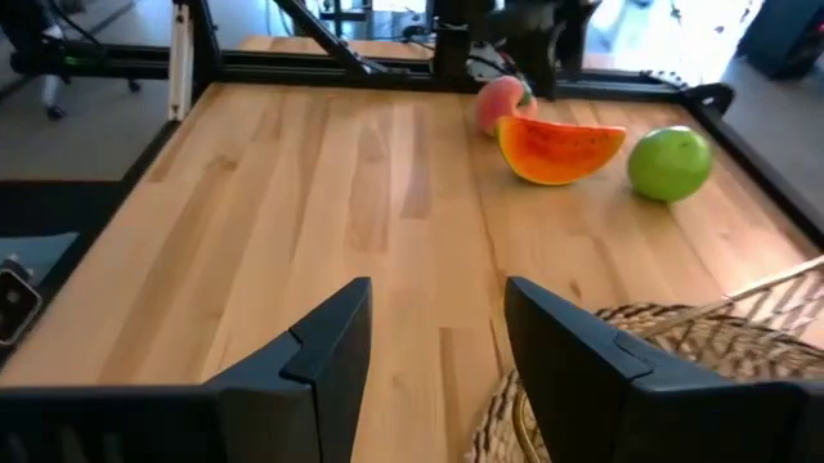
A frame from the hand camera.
With 12 o'clock as straight ahead, which is closer to the direction of the apple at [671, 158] for a viewer in front of the camera looking back at it: 9 o'clock or 3 o'clock?

9 o'clock

Would cropping away the right half of this picture keep the part of the basket at [739, 335] in view?

no

Suppose the apple gets bumped rightward in the photo. Does that move it toward the centre?

no

